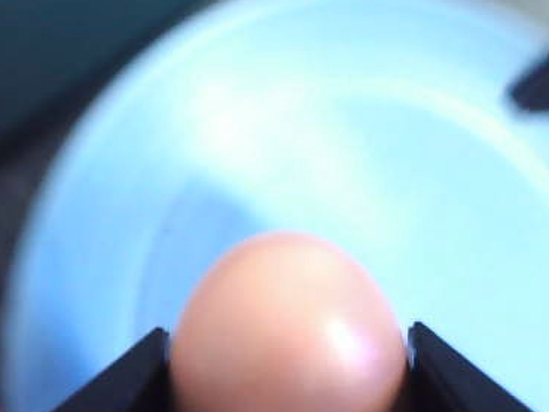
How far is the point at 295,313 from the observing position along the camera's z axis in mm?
104

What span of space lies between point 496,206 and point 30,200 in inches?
7.28

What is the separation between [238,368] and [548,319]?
0.565ft

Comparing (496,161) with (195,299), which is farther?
(496,161)

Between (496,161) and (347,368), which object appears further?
(496,161)

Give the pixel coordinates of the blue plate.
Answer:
(429, 165)

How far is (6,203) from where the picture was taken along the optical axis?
279mm

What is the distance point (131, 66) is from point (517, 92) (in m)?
0.17

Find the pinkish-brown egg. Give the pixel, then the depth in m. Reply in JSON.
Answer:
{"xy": [289, 382], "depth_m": 0.099}

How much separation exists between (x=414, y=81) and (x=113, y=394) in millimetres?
205

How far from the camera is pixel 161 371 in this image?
0.11 metres

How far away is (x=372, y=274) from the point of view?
24.0cm

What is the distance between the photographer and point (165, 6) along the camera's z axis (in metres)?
0.32

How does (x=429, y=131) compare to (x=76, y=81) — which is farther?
(x=76, y=81)

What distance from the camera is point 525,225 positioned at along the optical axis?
251 mm

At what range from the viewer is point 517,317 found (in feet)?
0.78

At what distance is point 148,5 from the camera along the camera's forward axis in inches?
12.39

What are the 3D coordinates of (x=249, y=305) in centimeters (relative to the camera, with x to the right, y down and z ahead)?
(-0.4, 1.5, 10.5)

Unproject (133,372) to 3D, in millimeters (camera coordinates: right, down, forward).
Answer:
(-22, 26, 107)
